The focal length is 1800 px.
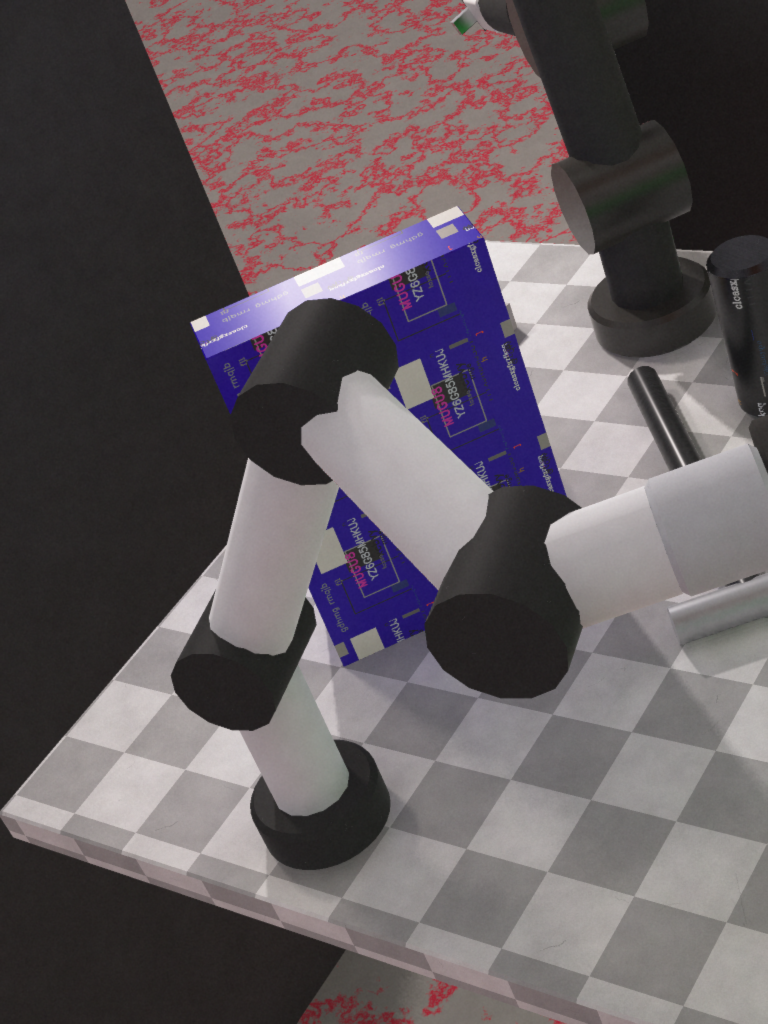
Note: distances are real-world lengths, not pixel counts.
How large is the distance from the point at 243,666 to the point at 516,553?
292 millimetres

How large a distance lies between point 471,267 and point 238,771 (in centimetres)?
38.0

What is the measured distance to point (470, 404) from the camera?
3.935ft

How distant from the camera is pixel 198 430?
191.8 centimetres

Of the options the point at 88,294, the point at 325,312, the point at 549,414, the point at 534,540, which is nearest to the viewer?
the point at 534,540

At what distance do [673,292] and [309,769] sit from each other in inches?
21.92

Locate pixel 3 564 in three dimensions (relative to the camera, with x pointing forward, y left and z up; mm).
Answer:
(1718, 363, -50)

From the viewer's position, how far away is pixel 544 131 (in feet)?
12.51

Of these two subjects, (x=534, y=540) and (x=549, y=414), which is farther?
(x=549, y=414)

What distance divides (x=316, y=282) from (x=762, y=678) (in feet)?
1.26

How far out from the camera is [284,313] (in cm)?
114.0

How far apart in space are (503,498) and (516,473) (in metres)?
0.42

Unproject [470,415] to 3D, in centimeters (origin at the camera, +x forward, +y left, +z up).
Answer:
(120.4, -5.8, 6.5)

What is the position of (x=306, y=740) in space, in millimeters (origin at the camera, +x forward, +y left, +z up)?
(1103, 48, -140)

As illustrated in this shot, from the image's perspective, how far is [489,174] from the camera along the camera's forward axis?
374.0cm

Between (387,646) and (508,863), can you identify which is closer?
(508,863)

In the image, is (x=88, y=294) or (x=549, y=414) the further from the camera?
(x=88, y=294)

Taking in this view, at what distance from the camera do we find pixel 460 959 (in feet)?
3.46

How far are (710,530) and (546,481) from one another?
18.86 inches

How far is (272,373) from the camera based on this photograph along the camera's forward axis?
88.5 cm

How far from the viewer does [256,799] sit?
1.16 meters

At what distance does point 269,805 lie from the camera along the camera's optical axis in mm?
1152

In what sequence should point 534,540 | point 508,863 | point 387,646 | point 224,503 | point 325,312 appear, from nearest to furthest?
point 534,540
point 325,312
point 508,863
point 387,646
point 224,503
